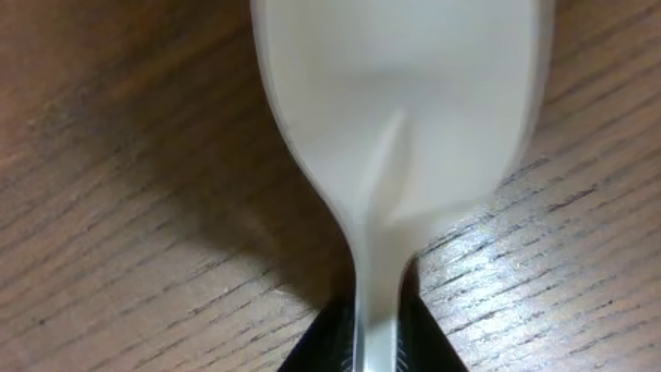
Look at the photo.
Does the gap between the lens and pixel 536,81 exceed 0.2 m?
no
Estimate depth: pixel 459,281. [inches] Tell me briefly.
The camera is separated from pixel 459,281 by 3.6 in.
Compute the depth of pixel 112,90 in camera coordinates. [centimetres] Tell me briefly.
In camera coordinates, pixel 112,90 has a depth of 7.7 cm.
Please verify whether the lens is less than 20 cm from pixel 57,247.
yes
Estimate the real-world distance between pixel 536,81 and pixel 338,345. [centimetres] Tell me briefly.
The distance from pixel 536,81 to pixel 338,345 is 5.0 cm.
